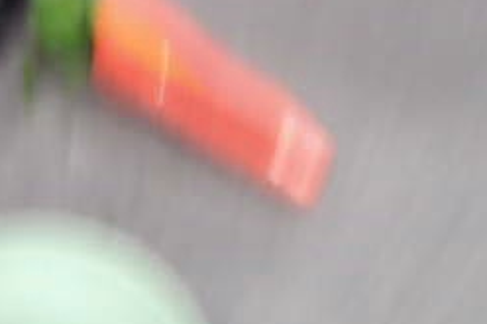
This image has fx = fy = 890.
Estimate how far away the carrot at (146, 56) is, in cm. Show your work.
Actual size: about 17.5 cm
Edges: (31, 1), (331, 144)
Apparent size = sqrt((331 - 31)^2 + (144 - 1)^2) = 332 px
Depth = focal length * actual size / apparent size = 890 * 17.5 / 332 = 46.9 cm
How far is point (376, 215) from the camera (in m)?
0.418
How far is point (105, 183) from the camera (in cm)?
45.6
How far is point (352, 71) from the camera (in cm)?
45.9
